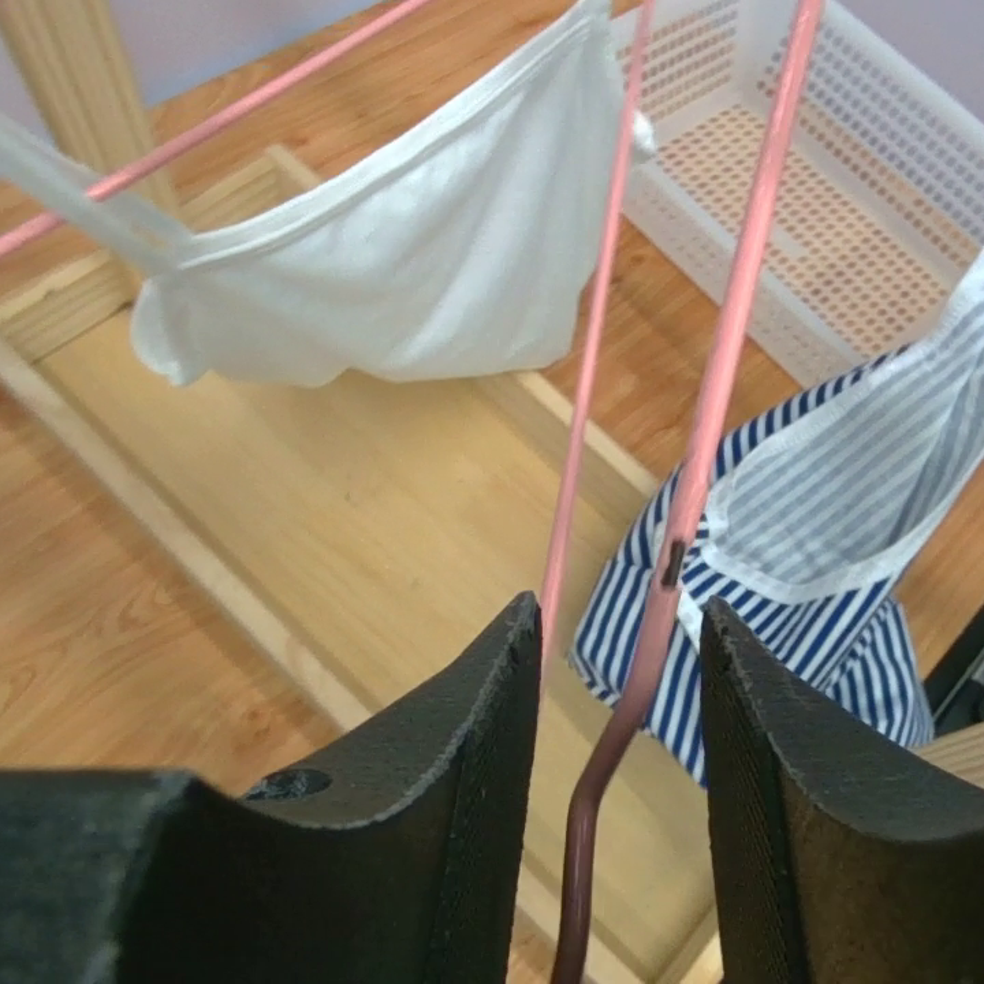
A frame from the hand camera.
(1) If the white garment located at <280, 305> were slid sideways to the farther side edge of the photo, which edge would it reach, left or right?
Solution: Right.
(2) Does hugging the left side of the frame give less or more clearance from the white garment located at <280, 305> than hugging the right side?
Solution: Less.
